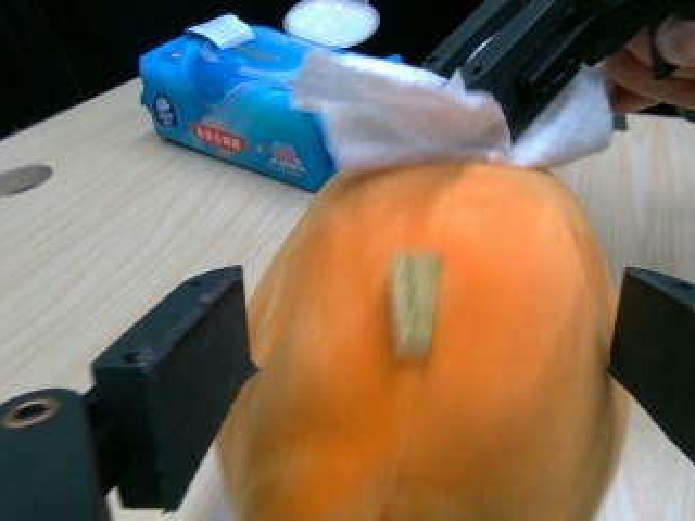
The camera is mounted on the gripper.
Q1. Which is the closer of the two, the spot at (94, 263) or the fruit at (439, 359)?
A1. The fruit at (439, 359).

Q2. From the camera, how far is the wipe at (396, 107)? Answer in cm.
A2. 10.3 centimetres.

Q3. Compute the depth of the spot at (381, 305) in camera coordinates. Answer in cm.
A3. 10.1 centimetres.

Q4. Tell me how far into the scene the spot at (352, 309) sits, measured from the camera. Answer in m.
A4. 0.103 metres.

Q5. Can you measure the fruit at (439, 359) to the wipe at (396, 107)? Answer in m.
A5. 0.055 metres.

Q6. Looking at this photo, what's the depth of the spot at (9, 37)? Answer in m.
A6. 1.846 metres.

